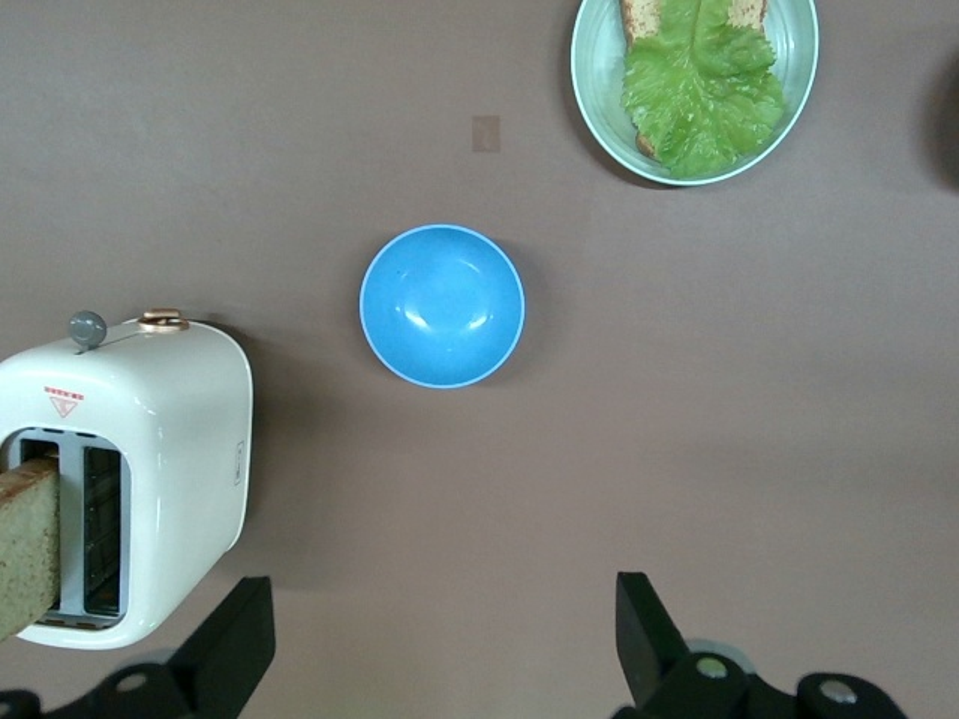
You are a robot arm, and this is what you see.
Where is the bright blue bowl at x=441, y=292 relative to the white toaster in the image, left or right? -> Right.
With the white toaster as the fixed target, is the bright blue bowl at x=441, y=292 moved down or up in the image? -> Down.
